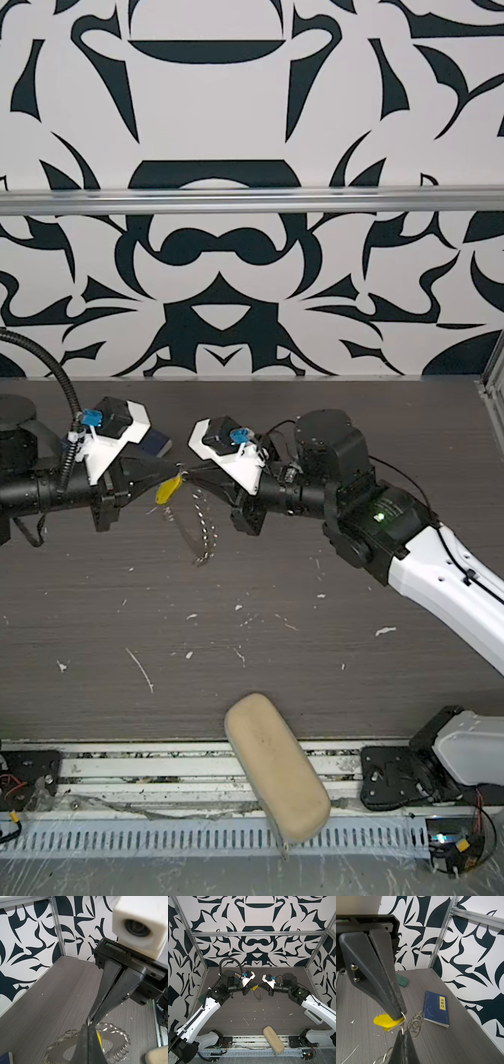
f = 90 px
How much distance separates the camera from point 371,1041? Tell me briefly.
The distance between the lens and point 371,1041 is 0.338 m.
what is distance between the blue book located at 436,1008 and point 444,947
Tell me briefly.
The real-world distance between the blue book located at 436,1008 and point 444,947 is approximately 0.450 m.
Is point 341,915 more remote from the camera than the blue book located at 436,1008? (Y/N)
N
From the camera, how far is point 420,1041? Tell me briefly.
The distance between the lens and point 420,1041 is 0.399 m.
